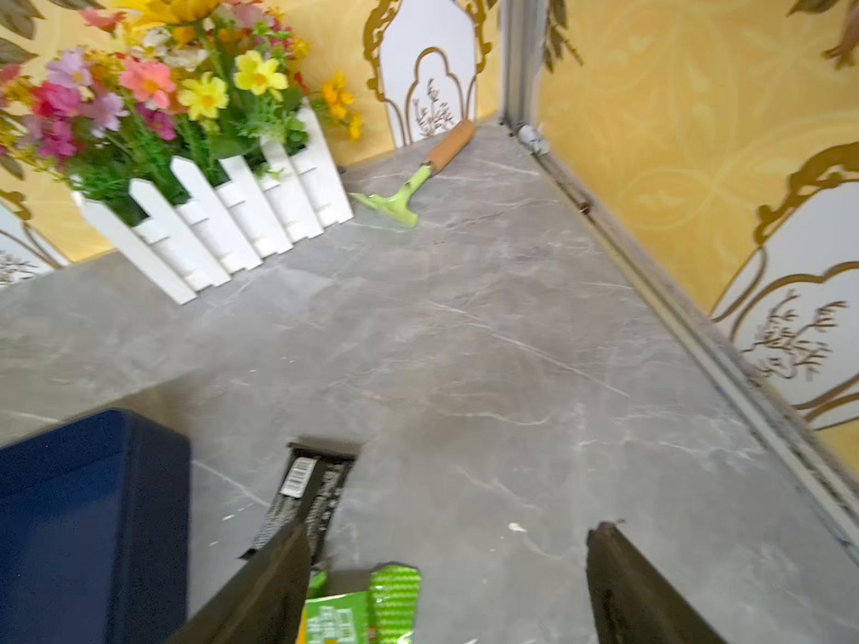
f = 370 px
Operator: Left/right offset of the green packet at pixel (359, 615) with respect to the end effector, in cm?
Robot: left: 4.7
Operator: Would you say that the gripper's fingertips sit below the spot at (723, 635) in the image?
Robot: no
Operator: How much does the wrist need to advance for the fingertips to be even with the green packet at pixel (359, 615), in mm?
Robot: 64
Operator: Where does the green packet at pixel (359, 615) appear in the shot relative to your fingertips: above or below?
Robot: below
